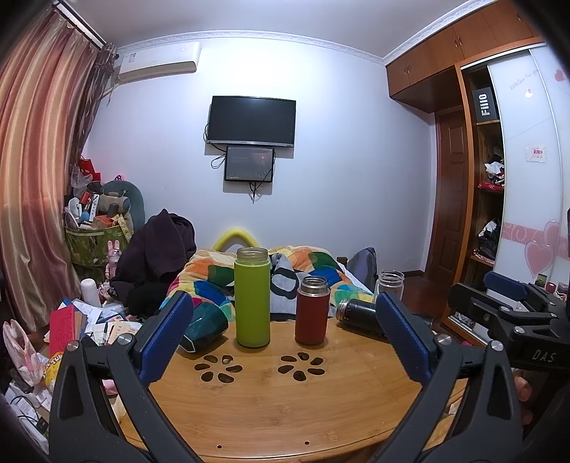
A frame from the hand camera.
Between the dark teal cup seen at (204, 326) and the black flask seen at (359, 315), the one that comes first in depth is the dark teal cup.
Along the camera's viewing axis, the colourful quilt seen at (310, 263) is 1088 mm out.
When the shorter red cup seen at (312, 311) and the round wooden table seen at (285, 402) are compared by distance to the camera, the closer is the round wooden table.
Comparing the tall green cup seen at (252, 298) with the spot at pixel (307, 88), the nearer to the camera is the tall green cup seen at (252, 298).
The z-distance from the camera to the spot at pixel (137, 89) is 1460 mm.
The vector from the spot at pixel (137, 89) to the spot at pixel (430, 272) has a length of 3843 mm.
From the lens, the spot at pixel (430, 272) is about 2221 mm away.
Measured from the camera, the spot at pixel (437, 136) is 2011 mm away.
